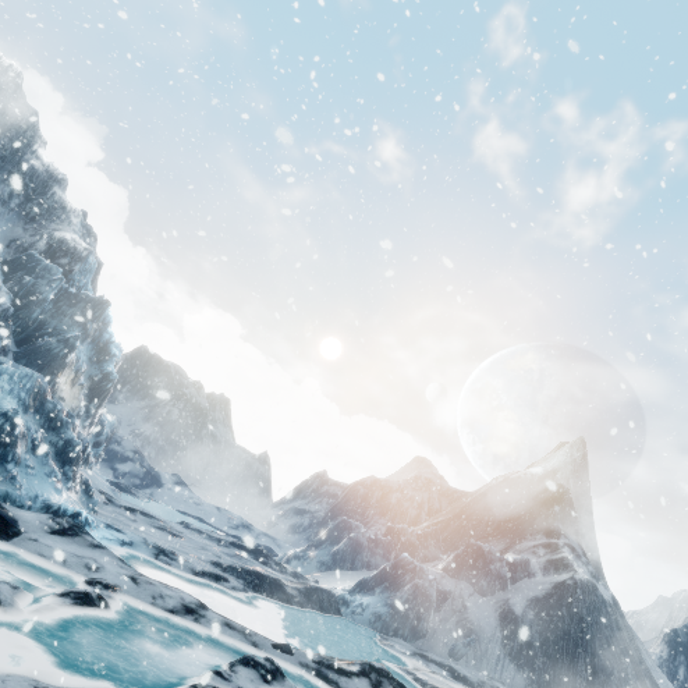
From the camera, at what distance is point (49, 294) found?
123 feet

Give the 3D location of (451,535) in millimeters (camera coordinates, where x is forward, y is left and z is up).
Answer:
(55950, -14390, -25413)

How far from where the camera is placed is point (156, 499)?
210ft

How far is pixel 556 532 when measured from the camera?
163ft

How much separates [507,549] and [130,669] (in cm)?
4784

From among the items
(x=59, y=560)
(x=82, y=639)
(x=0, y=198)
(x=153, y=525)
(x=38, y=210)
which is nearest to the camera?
(x=82, y=639)

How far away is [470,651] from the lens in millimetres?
31389

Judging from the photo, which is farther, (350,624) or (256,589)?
(350,624)

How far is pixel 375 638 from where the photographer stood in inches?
1090

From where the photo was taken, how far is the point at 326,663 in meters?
14.4

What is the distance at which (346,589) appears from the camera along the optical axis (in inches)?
1402

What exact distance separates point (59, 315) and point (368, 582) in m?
33.8

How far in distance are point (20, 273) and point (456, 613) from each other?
44.8 m

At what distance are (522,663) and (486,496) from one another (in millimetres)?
30125

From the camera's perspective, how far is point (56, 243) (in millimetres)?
41935

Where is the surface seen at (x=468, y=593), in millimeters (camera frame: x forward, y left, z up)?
(37505, -11251, -22465)

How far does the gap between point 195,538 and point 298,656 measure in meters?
22.0

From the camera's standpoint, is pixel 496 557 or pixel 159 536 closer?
pixel 159 536

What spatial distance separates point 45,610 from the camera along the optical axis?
9.88 meters

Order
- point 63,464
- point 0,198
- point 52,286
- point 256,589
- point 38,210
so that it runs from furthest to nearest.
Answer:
point 38,210, point 0,198, point 52,286, point 256,589, point 63,464

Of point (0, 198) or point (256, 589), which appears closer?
point (256, 589)

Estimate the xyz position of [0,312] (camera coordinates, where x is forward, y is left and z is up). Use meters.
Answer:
(32.64, 23.52, 1.91)

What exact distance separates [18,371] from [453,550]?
4921 cm
